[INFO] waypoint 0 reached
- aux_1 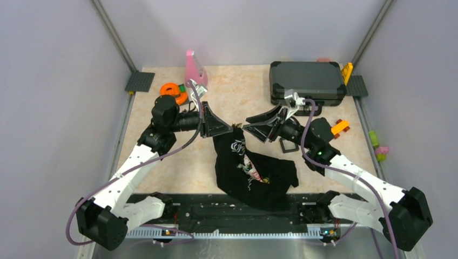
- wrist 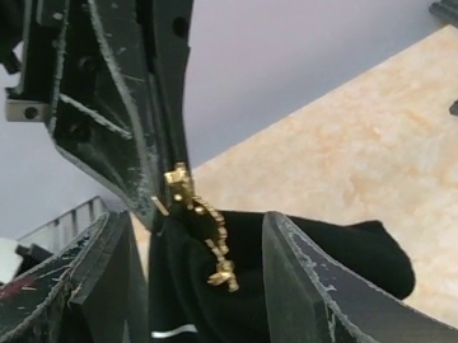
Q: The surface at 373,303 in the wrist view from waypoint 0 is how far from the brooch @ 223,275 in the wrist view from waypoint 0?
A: 9.4 centimeters.
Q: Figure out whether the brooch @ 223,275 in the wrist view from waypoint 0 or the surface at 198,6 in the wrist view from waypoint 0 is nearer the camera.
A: The brooch @ 223,275 in the wrist view from waypoint 0.
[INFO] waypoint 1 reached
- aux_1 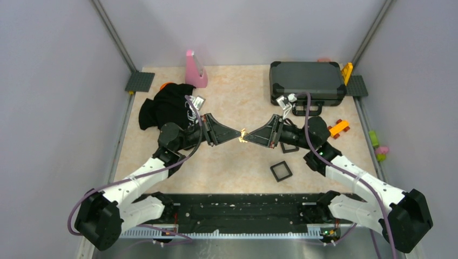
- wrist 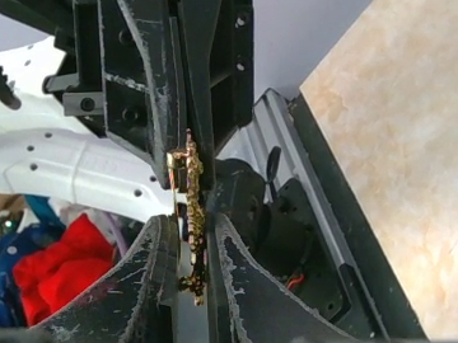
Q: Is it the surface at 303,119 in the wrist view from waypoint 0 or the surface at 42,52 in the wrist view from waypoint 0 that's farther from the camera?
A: The surface at 303,119 in the wrist view from waypoint 0.
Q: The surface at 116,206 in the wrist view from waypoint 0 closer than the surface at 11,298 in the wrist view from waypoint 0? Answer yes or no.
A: No.
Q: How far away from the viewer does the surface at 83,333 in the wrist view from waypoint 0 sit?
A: 10.1 centimeters.
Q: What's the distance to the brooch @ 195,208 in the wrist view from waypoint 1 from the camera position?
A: 14.3 centimeters.
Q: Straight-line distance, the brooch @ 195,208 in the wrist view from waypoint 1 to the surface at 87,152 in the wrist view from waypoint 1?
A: 38.2 centimeters.
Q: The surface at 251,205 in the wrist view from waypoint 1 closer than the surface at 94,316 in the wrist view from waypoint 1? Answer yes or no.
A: No.
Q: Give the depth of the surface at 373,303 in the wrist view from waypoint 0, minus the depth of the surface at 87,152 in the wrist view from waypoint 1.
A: -41.6 centimeters.
